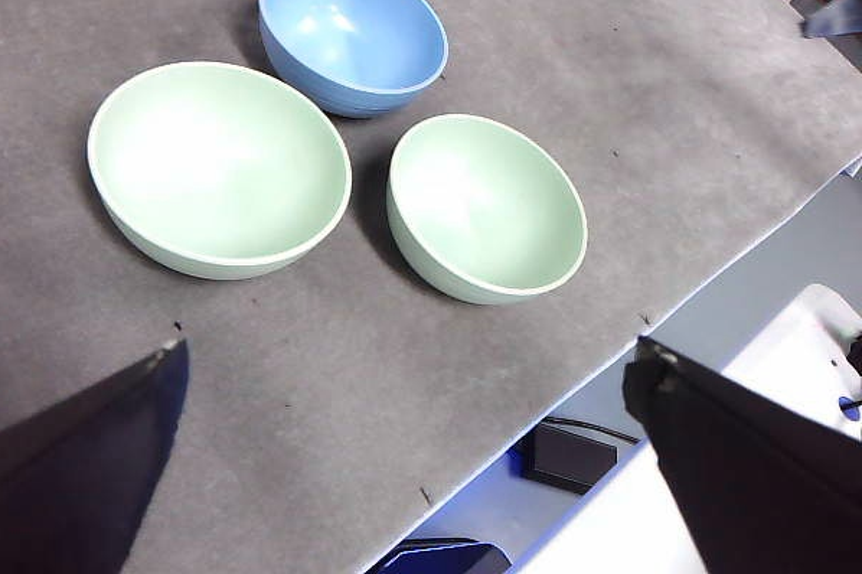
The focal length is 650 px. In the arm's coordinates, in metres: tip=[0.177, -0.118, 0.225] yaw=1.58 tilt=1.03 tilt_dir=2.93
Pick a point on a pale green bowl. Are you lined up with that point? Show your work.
Pale green bowl: pixel (485, 212)
Where the gripper would land, going straight down: (251, 560)
Error right in the image ≈ 0.137 m
Error up in the image ≈ 0.238 m
Image right, in the arm's axes = (cos(yaw), sin(yaw)) = (cos(1.58), sin(1.58)) = (-0.009, 1.000)
Image up, in the arm's axes = (-sin(yaw), cos(yaw)) = (-1.000, -0.009)
Move = error right · image right + error up · image up = 0.137 · (-0.009, 1.000) + 0.238 · (-1.000, -0.009) = (-0.239, 0.135) m
Target = tip + move = (0.177, -0.118) + (-0.239, 0.135) = (-0.062, 0.017) m
Length of the move = √((-0.239)² + 0.135²) = 0.274 m
Lined up (within 0.02 m)? 0.274 ≥ 0.02, so no
